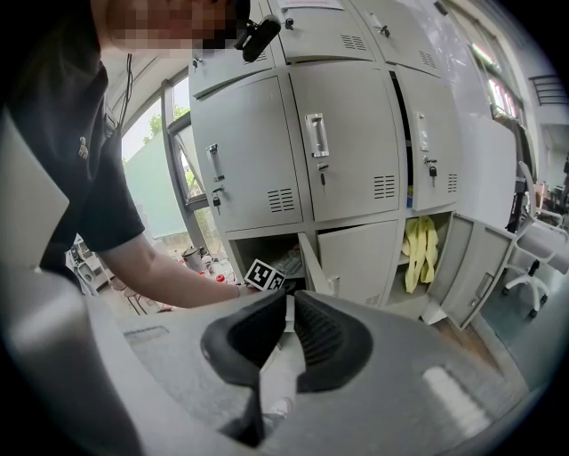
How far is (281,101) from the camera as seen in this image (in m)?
0.279

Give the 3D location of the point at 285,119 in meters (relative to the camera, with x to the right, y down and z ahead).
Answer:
(-0.005, -0.269, 0.296)

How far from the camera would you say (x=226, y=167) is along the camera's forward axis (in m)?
0.355

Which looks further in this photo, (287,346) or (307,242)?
(287,346)

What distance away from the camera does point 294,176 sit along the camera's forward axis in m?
0.346

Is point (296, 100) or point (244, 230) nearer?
point (296, 100)

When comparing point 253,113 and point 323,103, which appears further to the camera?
point 253,113

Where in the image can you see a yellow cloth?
(418, 250)

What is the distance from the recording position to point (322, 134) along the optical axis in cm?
28.6

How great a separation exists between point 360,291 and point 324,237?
0.291 m

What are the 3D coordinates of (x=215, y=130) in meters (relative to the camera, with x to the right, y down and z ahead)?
(-0.211, -0.274, 0.318)

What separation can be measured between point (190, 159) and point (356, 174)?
154.1cm

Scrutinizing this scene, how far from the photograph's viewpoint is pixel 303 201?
0.366 meters

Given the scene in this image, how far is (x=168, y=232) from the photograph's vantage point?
1.427m

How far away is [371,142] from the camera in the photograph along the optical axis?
284 mm

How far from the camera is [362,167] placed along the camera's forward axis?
308mm

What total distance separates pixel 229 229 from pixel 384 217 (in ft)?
1.593

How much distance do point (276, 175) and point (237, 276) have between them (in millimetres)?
405
